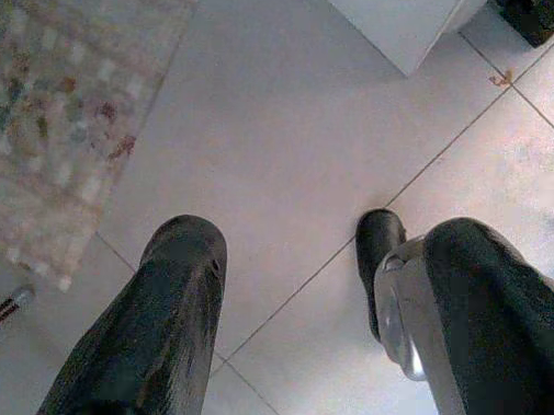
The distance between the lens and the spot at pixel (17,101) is 69.1 centimeters.
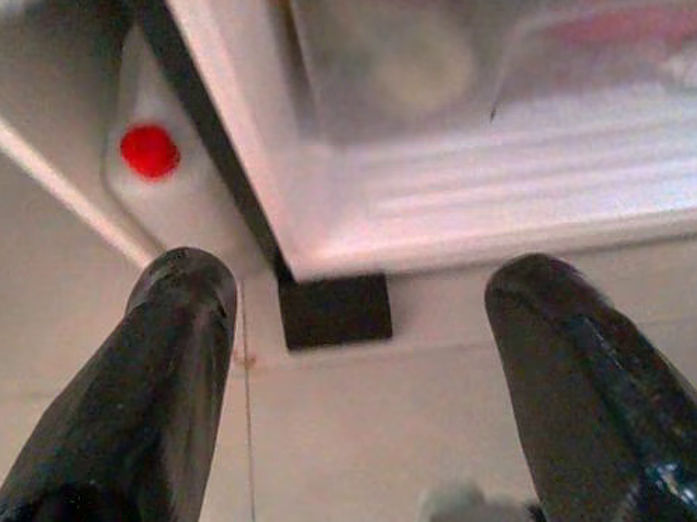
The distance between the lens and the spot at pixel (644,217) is 49.2 centimeters.
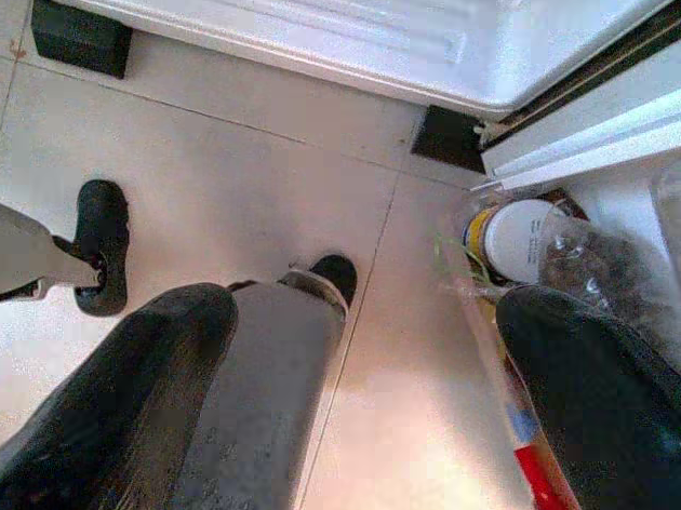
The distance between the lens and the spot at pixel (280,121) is 58.5 centimeters.
